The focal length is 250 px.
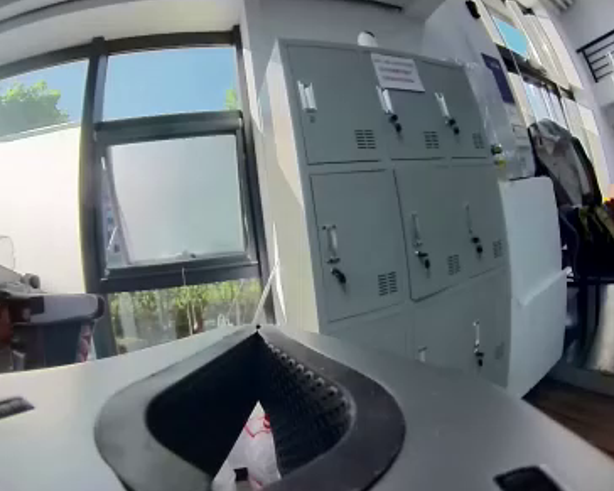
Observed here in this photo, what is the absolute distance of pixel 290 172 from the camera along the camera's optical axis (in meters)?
0.748

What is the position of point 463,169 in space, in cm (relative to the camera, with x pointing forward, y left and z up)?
(90.5, -61.4, 27.1)

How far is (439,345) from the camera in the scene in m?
0.867

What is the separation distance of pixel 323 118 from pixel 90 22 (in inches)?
62.23

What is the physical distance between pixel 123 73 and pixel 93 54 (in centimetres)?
24.5

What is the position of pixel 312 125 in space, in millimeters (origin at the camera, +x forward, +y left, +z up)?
(699, -24, 351)

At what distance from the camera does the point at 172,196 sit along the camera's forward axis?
125.6 centimetres

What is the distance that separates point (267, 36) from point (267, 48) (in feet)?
0.297

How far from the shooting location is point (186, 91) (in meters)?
1.216

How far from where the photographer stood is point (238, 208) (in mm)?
1373

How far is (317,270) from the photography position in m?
0.710

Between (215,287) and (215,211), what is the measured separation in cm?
41.9

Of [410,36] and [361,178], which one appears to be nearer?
[361,178]

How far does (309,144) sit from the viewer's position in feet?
2.284

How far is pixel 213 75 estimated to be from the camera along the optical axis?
126.2cm

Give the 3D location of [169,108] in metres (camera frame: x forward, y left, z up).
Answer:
(1.188, 0.783, 0.774)

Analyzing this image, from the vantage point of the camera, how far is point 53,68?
892 millimetres

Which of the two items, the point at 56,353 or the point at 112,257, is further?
the point at 112,257

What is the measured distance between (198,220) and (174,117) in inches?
23.78

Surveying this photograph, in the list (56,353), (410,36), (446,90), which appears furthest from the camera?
(410,36)

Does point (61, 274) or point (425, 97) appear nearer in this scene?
point (425, 97)

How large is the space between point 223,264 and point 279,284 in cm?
35.6

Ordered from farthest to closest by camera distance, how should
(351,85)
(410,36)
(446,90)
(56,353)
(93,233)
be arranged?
(410,36)
(93,233)
(446,90)
(351,85)
(56,353)
